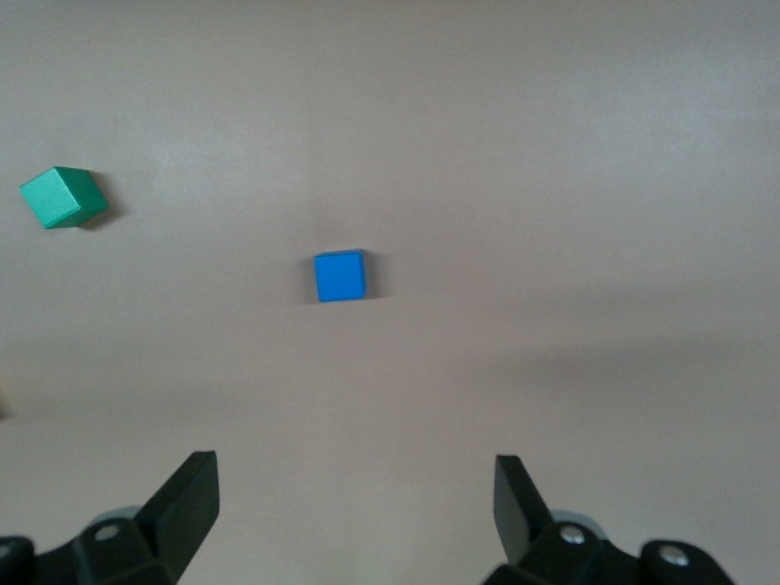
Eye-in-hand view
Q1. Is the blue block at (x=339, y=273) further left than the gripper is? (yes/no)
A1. Yes

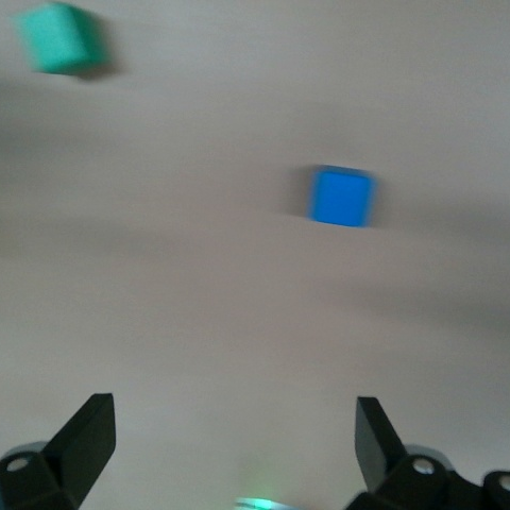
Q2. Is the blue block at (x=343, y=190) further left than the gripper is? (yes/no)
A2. No

